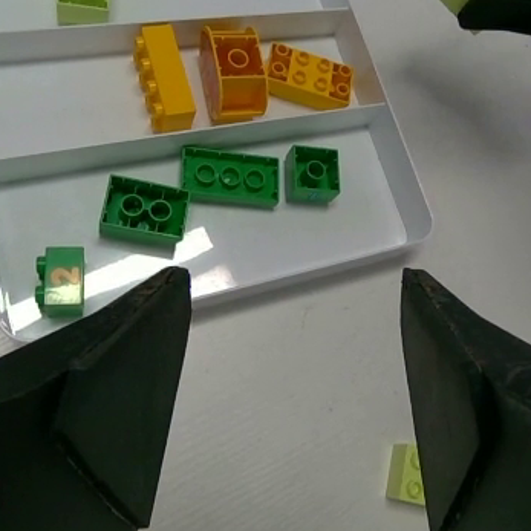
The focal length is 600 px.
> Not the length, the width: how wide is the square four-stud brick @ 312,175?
approximately 37 mm
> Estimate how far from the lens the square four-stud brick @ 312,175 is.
approximately 408 mm
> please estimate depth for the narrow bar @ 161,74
approximately 372 mm
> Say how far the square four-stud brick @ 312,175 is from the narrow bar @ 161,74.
approximately 117 mm
